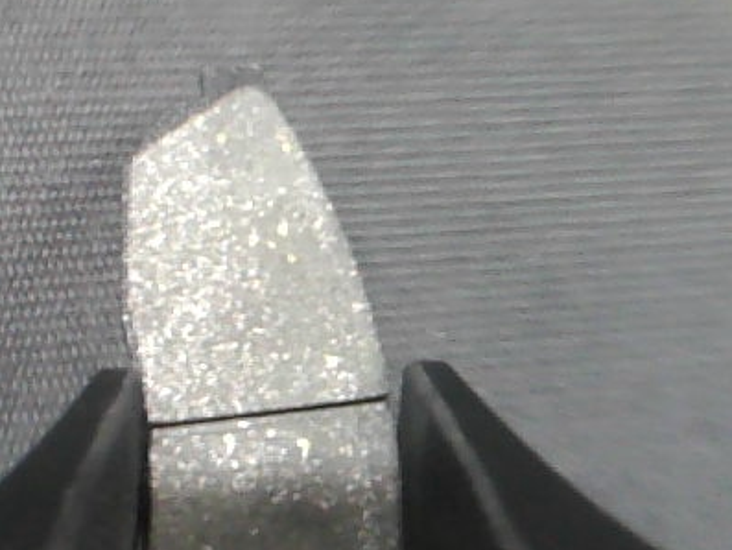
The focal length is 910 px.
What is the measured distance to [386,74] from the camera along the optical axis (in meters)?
0.169

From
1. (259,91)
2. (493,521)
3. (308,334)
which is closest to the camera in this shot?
(493,521)

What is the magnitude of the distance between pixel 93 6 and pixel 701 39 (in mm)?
117

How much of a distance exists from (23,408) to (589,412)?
0.100 m

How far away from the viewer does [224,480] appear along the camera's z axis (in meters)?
0.108

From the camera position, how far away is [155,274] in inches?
4.70

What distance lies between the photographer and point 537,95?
176mm

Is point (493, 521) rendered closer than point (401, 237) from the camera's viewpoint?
Yes

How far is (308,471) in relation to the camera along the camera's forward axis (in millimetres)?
109

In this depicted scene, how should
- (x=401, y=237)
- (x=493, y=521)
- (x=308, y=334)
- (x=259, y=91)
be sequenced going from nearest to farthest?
(x=493, y=521) < (x=308, y=334) < (x=259, y=91) < (x=401, y=237)

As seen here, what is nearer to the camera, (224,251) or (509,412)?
(224,251)

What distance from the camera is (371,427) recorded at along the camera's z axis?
4.44 inches

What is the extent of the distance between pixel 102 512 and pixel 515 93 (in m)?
0.116

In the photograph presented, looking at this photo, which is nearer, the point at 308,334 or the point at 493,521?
the point at 493,521

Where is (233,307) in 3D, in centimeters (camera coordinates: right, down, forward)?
(-1.7, 0.4, 11.7)

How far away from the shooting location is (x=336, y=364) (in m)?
0.116

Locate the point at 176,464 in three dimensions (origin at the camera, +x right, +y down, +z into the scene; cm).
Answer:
(-2.3, 2.3, 11.0)

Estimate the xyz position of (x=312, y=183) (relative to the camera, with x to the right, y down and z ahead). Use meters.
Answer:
(-0.008, -0.014, 0.139)

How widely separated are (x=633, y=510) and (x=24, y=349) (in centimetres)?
11.1

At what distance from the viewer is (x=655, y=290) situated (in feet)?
0.587

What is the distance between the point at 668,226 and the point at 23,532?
0.138 m

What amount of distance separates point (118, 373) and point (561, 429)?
8.8 cm

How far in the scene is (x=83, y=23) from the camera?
0.510ft
